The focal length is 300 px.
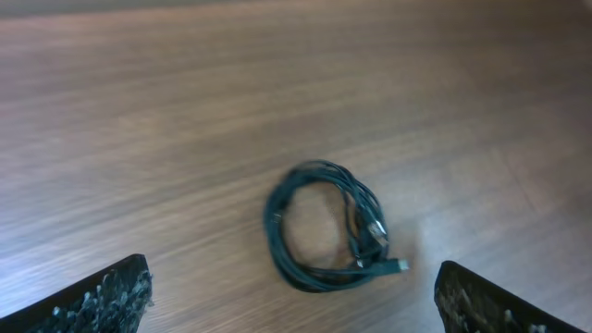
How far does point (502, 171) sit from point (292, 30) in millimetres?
328

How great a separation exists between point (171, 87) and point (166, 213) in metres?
0.14

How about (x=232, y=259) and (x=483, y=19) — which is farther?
(x=483, y=19)

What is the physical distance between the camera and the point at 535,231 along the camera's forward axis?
0.36 metres

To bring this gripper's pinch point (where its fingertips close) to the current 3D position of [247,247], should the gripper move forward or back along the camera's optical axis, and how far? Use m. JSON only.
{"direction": "forward", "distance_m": 0.175}

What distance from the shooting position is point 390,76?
1.319 feet

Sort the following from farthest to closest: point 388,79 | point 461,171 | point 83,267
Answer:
1. point 388,79
2. point 461,171
3. point 83,267

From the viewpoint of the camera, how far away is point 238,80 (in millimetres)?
338

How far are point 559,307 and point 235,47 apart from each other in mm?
467

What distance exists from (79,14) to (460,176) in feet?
1.55

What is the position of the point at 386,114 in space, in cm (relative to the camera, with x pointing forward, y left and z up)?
(37.3, -11.2, 6.6)

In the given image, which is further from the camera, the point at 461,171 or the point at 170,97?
the point at 461,171

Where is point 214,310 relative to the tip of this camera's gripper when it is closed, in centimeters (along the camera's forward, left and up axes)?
(14.9, 6.6, -8.3)

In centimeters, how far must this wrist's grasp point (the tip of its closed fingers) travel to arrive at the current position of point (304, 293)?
18.8

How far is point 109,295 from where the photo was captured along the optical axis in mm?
75

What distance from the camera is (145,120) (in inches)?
11.52

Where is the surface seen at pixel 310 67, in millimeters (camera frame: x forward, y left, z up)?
(373, -17, 124)

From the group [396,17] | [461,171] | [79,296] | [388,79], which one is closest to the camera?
[79,296]

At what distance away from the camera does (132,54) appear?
1.043ft

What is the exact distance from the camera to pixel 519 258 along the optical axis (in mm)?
338

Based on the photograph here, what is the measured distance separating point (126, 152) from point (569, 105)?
638mm

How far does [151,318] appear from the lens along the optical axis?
23.1 centimetres

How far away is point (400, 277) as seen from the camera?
0.29 metres

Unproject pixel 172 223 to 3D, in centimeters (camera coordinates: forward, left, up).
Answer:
(26.2, 10.8, -4.9)

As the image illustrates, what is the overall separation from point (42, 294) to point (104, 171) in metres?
0.10

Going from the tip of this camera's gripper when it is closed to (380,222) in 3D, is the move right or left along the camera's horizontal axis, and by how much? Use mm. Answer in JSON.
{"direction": "right", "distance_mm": 81}

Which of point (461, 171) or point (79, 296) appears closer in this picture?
point (79, 296)
